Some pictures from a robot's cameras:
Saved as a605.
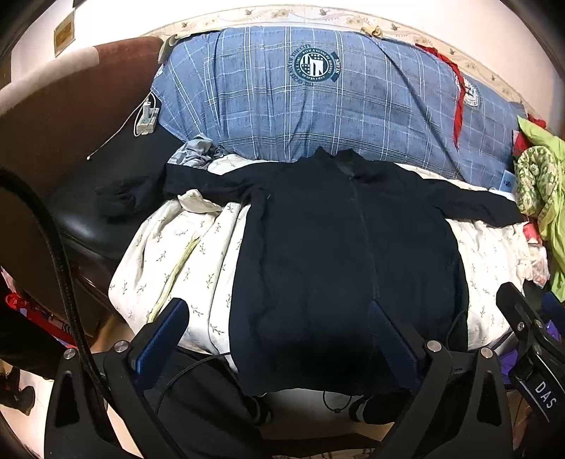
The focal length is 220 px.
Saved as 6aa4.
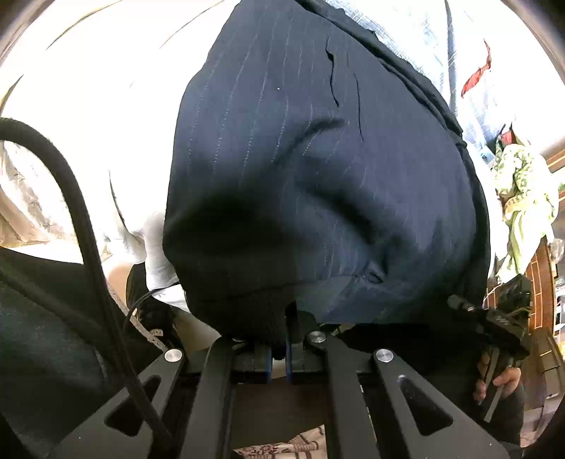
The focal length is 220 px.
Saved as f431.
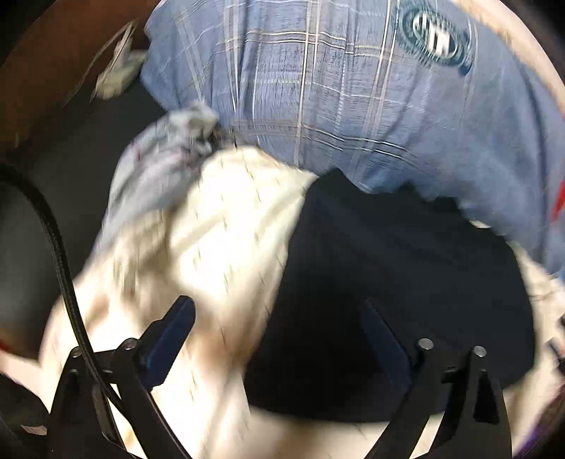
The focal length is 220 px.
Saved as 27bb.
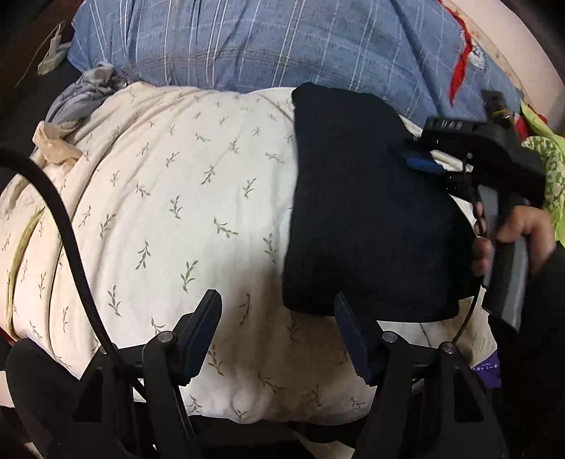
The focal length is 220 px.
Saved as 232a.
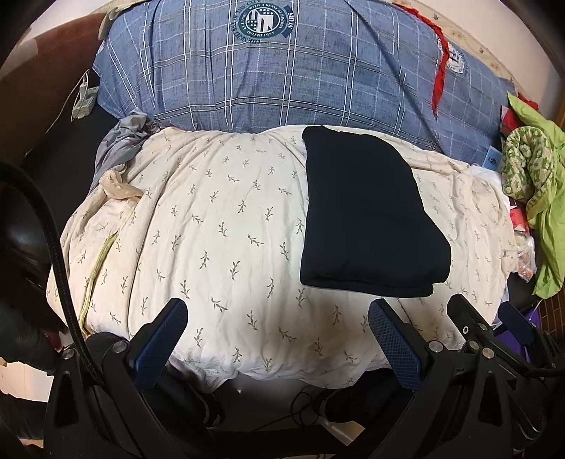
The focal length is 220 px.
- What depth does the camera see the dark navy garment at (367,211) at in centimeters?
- 29.1 centimeters.
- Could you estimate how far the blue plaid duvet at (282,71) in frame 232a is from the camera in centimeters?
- 43.1 centimeters.
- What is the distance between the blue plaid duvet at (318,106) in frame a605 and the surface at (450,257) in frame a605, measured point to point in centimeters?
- 53.9 centimeters.
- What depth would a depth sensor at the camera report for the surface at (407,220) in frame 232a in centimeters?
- 28.8 centimeters.
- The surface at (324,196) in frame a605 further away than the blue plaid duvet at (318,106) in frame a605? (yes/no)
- No.
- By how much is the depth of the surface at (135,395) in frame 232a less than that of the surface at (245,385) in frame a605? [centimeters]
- 27.1 centimeters.
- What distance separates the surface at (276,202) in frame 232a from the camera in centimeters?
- 36.7 centimeters.
